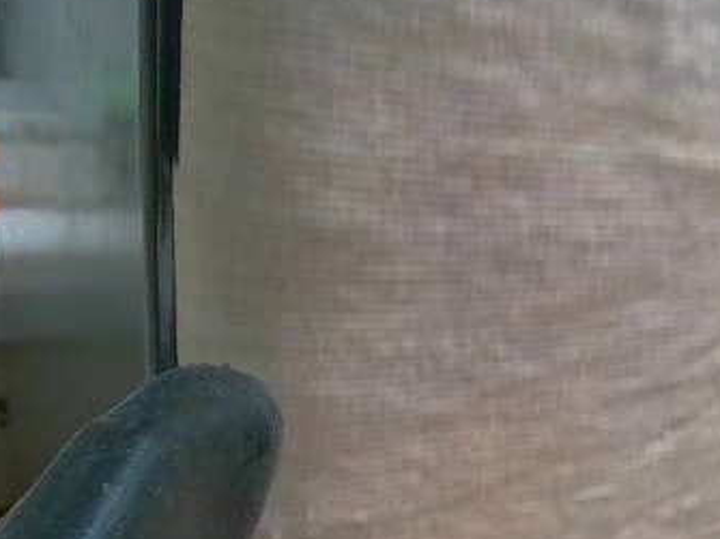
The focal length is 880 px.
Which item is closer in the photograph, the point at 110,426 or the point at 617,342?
the point at 110,426

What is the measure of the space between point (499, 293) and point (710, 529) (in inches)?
3.55

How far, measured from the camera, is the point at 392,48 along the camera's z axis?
0.128 metres

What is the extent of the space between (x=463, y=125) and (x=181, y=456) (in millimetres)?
77

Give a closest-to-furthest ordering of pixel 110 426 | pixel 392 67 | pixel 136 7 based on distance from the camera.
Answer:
pixel 110 426, pixel 392 67, pixel 136 7

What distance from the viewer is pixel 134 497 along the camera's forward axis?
0.068 metres

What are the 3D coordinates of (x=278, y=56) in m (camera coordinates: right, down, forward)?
(-0.011, -0.030, 0.127)

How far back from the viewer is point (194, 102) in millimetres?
136

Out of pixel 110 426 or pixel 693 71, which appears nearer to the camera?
pixel 110 426

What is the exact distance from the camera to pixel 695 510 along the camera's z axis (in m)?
0.184

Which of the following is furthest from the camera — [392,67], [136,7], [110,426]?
[136,7]

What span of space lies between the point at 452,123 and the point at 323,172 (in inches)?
0.84

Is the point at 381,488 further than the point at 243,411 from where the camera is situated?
Yes

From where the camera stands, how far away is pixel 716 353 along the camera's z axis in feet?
0.567

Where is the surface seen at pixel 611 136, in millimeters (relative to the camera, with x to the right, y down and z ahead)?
(43, -23, 146)

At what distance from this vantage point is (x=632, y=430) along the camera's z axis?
169 mm

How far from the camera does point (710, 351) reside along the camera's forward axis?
0.172m

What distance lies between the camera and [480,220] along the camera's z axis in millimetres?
141

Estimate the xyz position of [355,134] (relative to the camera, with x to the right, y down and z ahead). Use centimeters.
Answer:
(0.0, -2.0, 13.0)

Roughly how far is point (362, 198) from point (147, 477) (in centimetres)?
7.0

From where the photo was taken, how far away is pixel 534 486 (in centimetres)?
16.2

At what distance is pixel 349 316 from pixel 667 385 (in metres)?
0.073

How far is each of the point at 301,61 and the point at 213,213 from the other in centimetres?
2.7
